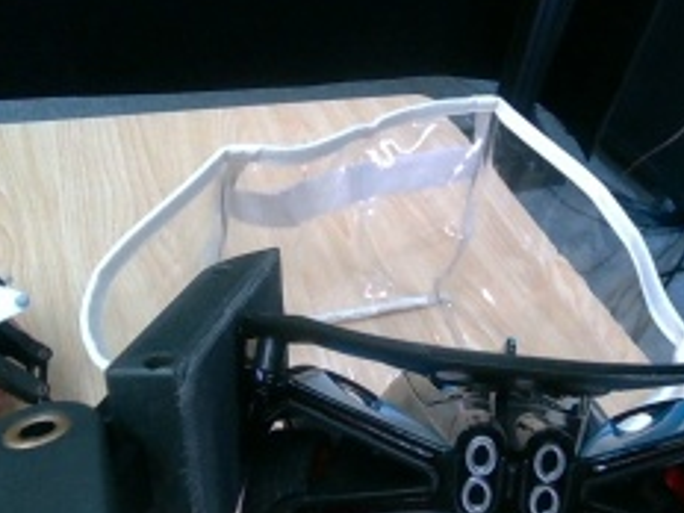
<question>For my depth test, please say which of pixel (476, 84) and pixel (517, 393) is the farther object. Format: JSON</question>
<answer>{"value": "pixel (476, 84)"}</answer>
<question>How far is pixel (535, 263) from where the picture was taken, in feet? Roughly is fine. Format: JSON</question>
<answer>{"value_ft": 2}</answer>
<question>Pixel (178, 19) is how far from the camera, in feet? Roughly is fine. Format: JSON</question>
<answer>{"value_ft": 4}</answer>
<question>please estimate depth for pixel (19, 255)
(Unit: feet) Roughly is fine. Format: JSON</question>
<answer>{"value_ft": 2}</answer>
